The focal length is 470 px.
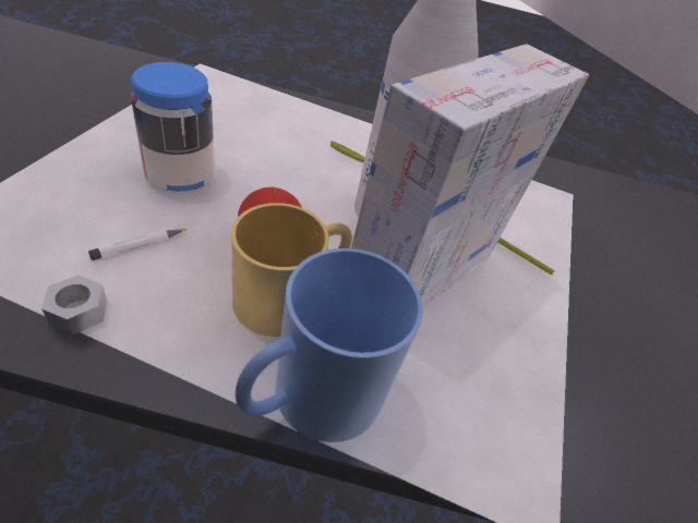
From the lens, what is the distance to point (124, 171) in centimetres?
50.6

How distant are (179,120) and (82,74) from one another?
302 millimetres

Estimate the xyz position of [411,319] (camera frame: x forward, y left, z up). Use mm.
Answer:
(302, -40, -38)

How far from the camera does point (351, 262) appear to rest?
0.322 m

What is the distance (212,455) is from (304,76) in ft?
6.957

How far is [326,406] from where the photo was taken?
0.302m

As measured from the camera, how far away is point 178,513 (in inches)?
41.61

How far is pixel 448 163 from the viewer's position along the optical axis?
0.933 feet

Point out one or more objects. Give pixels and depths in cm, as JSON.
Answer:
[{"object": "nut", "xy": [70, 295], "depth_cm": 37.8}, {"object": "mug", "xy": [275, 246], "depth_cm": 41.7}, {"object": "pen", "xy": [132, 243], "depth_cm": 42.7}, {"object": "jar", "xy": [173, 125], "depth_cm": 43.5}]

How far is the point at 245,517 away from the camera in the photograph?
1075 mm

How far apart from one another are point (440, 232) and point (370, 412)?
13.7cm

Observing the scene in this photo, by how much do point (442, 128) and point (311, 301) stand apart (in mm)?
150

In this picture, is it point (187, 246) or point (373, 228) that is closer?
point (373, 228)

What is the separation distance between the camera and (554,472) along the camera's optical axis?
353 millimetres

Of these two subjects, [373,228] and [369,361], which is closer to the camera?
[369,361]

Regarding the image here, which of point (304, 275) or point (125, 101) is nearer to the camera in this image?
point (304, 275)

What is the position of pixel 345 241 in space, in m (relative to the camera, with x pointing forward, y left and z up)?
(0.413, 0.003, 0.018)

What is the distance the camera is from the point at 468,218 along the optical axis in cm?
37.1
